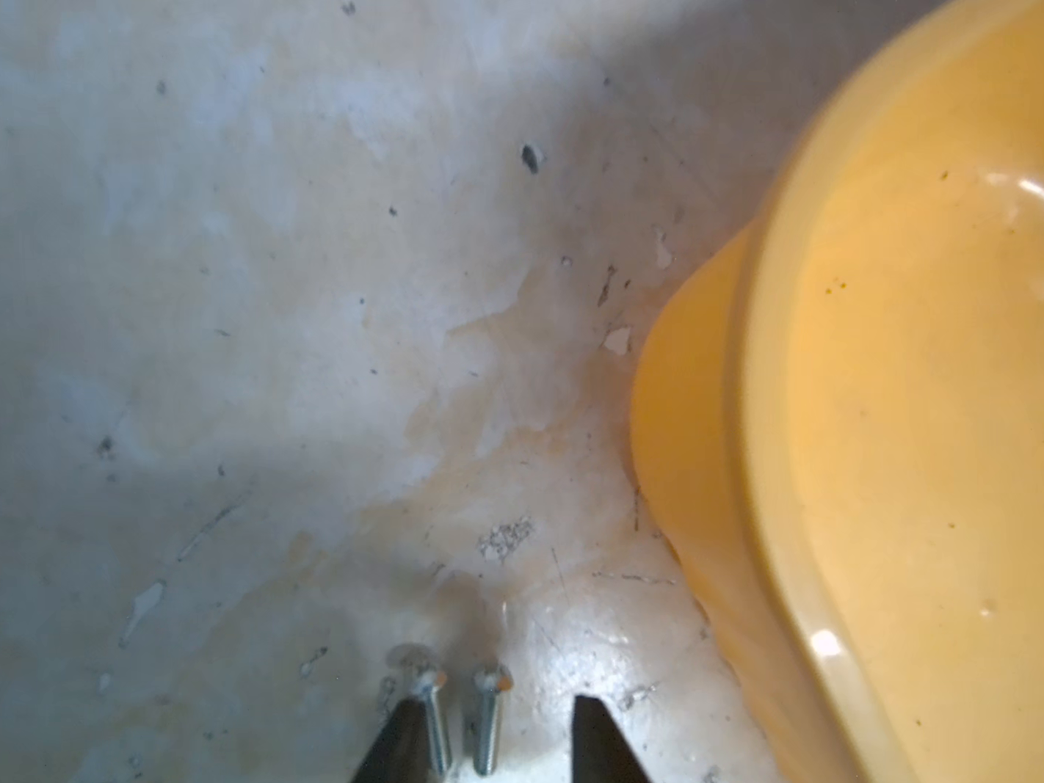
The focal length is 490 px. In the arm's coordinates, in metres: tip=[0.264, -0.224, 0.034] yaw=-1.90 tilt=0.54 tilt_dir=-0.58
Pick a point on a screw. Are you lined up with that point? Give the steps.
Screw: at (494, 680)
Going straight down, the gripper lands at: (506, 671)
Error right in the picture ~ -0.003 m
Error up in the picture ~ -0.001 m
Picture right, in the arm's axes = (cos(yaw), sin(yaw)) = (cos(-1.90), sin(-1.90)) = (-0.323, -0.946)
Picture up, in the arm's axes = (-sin(yaw), cos(yaw)) = (0.946, -0.323)
Move = error right * picture right + error up * picture up = -0.003 * (-0.323, -0.946) + (-0.001) * (0.946, -0.323) = (0.000, 0.003) m
Goal = tip + move = (0.264, -0.224) + (0.000, 0.003) = (0.264, -0.221) m
Length of the move = sqrt(0.000**2 + 0.003**2) = 0.003 m
Lined up (within 0.02 m)? 0.003 < 0.02, so yes
